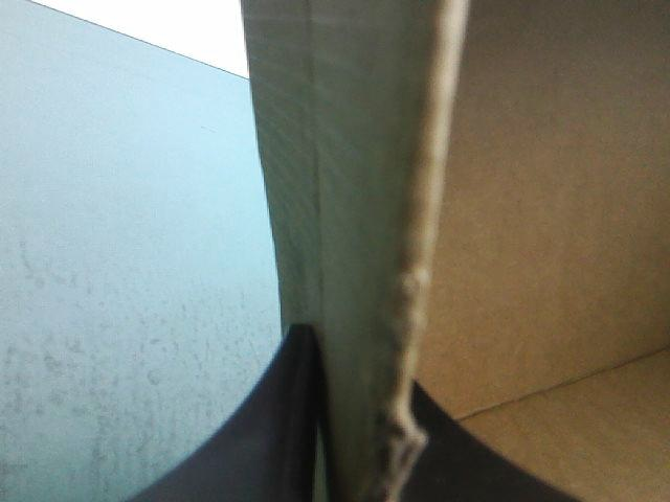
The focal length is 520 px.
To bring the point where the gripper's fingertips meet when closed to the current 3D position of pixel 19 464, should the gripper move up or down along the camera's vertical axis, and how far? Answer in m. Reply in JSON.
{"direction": "down", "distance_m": 0.090}

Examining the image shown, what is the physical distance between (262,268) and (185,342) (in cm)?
10.4

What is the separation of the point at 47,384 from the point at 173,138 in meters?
0.246

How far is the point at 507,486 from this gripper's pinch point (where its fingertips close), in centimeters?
6.3

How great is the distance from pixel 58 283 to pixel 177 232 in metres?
0.101

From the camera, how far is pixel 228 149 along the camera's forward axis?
1.681 feet

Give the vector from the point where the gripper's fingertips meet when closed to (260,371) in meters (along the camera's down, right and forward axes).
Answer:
(0.077, -0.054, 0.264)

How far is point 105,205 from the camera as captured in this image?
0.382m

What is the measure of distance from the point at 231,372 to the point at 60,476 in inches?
4.83

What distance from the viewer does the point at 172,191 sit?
16.97 inches

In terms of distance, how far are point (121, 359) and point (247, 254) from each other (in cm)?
14.4

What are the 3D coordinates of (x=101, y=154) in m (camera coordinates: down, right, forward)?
(-0.056, -0.180, 0.409)

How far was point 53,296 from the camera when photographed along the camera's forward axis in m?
0.321

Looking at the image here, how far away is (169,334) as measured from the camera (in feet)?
1.169

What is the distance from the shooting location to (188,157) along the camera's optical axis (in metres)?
0.469

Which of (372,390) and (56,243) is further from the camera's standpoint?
(56,243)

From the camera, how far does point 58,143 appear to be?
390 mm

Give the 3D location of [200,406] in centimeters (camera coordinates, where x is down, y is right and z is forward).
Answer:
(11.9, -8.5, 34.1)

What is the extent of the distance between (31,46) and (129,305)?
0.821 feet

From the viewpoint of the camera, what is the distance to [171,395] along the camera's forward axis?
33.3 centimetres

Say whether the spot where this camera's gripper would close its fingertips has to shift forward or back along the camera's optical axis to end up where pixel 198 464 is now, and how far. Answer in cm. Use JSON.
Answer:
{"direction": "back", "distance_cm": 5.4}

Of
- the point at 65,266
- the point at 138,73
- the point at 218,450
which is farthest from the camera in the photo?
the point at 138,73

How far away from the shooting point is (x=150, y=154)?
44.2 centimetres

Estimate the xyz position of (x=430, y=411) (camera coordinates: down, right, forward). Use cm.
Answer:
(2.9, 1.5, 7.9)

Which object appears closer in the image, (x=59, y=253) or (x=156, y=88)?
(x=59, y=253)

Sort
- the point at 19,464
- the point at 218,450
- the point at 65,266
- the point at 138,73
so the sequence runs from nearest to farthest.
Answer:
the point at 218,450 → the point at 19,464 → the point at 65,266 → the point at 138,73

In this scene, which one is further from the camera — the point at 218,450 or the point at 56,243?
the point at 56,243
